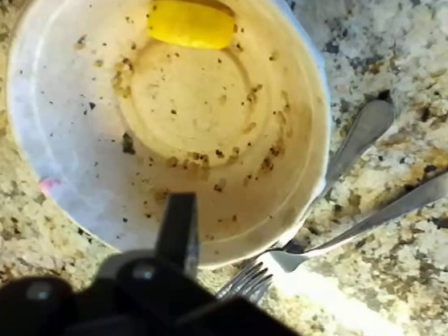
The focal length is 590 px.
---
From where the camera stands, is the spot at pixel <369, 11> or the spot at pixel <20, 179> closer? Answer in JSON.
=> {"result": "spot at pixel <369, 11>"}
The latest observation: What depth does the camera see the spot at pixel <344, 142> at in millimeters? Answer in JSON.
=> {"result_mm": 389}
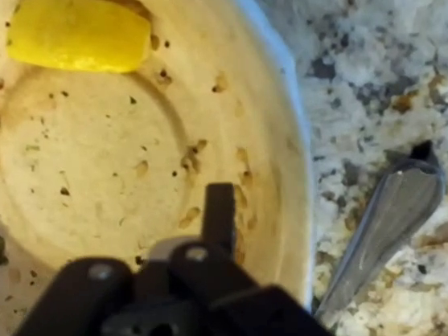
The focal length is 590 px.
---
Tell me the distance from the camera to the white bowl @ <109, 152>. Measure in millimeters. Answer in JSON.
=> {"result_mm": 239}
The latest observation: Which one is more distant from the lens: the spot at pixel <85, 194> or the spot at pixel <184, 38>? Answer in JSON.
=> {"result": "spot at pixel <85, 194>"}
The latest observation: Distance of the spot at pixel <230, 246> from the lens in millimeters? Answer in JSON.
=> {"result_mm": 130}
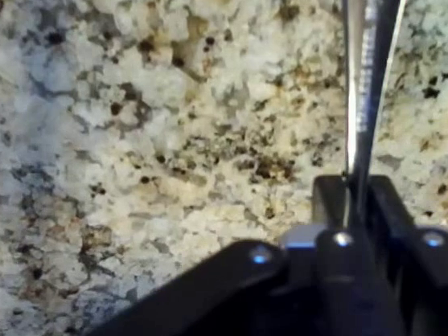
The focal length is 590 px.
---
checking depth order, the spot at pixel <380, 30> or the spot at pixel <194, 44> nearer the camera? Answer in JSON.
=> {"result": "spot at pixel <380, 30>"}
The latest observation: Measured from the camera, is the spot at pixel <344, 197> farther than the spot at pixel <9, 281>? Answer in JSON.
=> {"result": false}
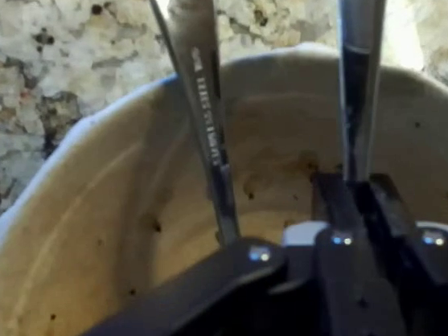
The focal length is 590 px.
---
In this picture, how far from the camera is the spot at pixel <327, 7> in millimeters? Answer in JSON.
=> {"result_mm": 254}
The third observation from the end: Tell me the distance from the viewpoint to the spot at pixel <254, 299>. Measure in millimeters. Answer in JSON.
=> {"result_mm": 99}
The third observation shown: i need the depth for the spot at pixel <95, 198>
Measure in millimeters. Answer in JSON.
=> {"result_mm": 296}
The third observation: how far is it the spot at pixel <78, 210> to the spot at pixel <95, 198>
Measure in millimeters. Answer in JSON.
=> {"result_mm": 12}
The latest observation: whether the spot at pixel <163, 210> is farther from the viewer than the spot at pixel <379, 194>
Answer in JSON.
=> {"result": true}
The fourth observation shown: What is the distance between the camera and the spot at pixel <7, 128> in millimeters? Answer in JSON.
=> {"result_mm": 229}
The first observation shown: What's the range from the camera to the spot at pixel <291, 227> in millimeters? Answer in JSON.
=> {"result_mm": 361}
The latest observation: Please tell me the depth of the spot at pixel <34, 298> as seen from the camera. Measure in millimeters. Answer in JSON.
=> {"result_mm": 176}
